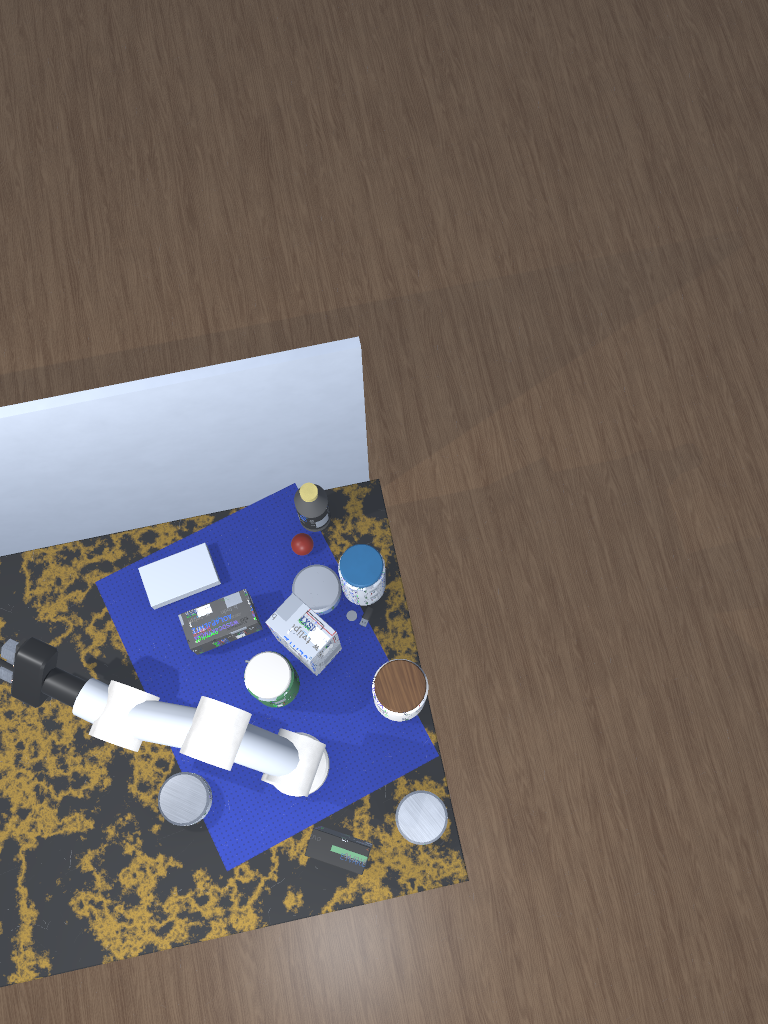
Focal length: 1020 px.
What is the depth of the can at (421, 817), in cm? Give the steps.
Actual size ≈ 8.3 cm
Edges: (403, 836), (440, 799)
Size in pixels = sqrt((440 - 403)^2 + (836 - 799)^2) = 52 px
Distance from the camera = focal length * actual size / size in pixels = 1020 * 8.3 / 52 = 162.8 cm
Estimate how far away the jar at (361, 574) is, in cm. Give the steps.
Actual size ≈ 7.1 cm
Edges: (340, 576), (384, 573)
Size in pixels = sqrt((384 - 340)^2 + (576 - 573)^2) = 44 px
Distance from the camera = focal length * actual size / size in pixels = 1020 * 7.1 / 44 = 164.6 cm
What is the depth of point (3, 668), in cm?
154.7
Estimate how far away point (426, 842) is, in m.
1.645
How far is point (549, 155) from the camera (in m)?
2.878
